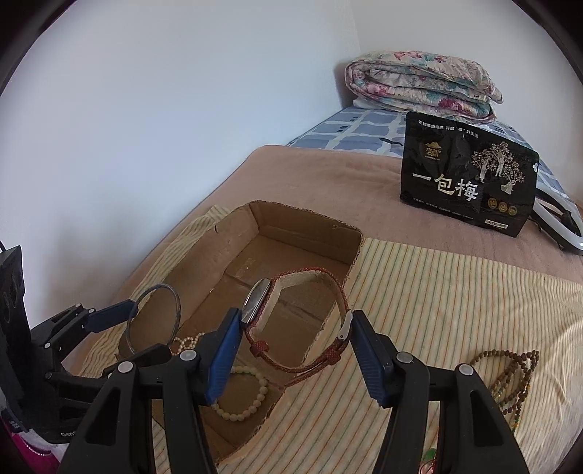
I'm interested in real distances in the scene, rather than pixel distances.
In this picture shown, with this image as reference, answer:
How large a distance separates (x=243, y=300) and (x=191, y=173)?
1.054 feet

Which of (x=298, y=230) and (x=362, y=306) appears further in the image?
(x=298, y=230)

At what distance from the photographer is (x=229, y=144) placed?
0.480 m

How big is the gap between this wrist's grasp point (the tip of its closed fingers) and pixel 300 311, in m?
0.108

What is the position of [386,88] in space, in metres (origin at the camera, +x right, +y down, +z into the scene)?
(0.412, -0.728, 0.725)

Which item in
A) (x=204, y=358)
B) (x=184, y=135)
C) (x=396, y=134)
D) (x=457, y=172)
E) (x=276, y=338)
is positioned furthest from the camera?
(x=396, y=134)

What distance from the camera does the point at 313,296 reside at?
24.3cm

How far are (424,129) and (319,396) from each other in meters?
0.362

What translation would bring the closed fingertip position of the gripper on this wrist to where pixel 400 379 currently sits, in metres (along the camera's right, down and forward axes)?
(0.038, 0.010, -0.063)

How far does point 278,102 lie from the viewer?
1.856 feet

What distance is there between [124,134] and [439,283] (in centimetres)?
52.5

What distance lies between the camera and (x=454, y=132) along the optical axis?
0.224 m

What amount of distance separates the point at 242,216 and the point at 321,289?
0.141 m

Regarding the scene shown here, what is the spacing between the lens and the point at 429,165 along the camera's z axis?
0.883 feet

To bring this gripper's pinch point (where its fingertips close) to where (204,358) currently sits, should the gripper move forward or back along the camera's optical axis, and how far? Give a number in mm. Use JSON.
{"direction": "back", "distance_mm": 54}

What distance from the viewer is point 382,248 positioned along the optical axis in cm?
27.5

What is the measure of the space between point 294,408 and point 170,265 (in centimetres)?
28.0

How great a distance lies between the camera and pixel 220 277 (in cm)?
28.6

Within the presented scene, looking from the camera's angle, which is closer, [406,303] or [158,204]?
[406,303]

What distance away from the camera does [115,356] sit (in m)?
0.161

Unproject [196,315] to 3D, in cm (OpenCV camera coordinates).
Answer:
(-12.0, 7.7, 25.3)

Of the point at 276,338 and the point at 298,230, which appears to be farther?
the point at 298,230

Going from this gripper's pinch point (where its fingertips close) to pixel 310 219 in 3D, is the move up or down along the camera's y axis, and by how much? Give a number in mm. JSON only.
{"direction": "up", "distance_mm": 75}

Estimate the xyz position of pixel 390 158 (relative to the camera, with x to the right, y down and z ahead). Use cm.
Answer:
(21.7, -21.3, 43.6)

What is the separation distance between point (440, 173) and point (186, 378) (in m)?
0.363

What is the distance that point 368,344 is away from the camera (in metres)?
0.086

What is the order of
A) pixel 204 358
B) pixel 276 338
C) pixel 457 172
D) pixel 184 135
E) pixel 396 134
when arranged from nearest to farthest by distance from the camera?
pixel 204 358 < pixel 276 338 < pixel 457 172 < pixel 184 135 < pixel 396 134
